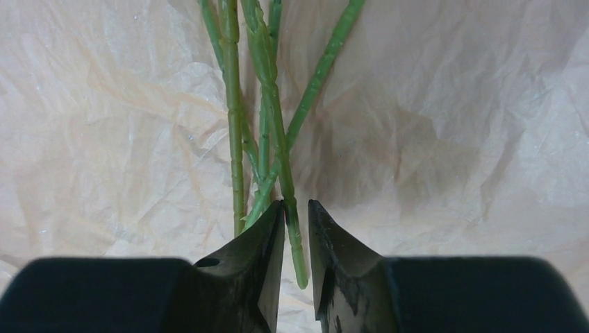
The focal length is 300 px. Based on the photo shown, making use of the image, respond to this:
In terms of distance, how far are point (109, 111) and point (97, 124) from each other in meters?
0.013

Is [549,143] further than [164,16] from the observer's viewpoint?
No

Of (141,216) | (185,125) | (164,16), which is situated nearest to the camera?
(164,16)

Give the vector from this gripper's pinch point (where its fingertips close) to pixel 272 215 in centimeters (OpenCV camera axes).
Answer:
(-0.9, 0.0, -3.1)

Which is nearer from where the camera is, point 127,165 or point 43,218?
point 127,165

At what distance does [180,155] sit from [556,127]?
0.553 feet

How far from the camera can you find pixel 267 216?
0.119 m

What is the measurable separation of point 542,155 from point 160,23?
6.71 inches

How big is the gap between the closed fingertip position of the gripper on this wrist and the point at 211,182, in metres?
0.051

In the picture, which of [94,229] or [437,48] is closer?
[437,48]

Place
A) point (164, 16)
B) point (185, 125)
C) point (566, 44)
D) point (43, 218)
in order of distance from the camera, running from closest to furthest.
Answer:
point (566, 44), point (164, 16), point (185, 125), point (43, 218)

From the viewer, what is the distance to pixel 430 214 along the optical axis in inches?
5.46

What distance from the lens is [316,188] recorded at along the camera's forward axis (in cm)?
15.2

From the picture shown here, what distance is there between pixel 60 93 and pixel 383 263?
0.198m

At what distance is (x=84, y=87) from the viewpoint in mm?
158

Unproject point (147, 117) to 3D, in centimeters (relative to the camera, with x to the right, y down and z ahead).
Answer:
(-7.9, -2.8, 15.8)

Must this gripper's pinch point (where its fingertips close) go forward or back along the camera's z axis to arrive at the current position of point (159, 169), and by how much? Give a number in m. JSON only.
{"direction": "forward", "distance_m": 0.021}

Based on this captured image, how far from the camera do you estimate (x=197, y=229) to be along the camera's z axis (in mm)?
181

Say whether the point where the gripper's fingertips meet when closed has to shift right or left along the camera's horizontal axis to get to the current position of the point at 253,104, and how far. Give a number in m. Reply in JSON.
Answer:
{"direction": "left", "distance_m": 0.020}

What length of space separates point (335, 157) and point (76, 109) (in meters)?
0.146

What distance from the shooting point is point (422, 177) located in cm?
13.5

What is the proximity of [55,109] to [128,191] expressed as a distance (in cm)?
6.0

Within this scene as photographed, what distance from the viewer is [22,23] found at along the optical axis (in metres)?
0.149

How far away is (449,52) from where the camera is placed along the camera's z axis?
108mm

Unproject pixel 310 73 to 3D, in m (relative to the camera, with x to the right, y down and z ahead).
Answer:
(0.006, -0.041, 0.127)

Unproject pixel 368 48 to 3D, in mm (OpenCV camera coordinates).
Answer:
(28, -47, 117)

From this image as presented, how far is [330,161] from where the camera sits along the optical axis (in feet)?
0.471
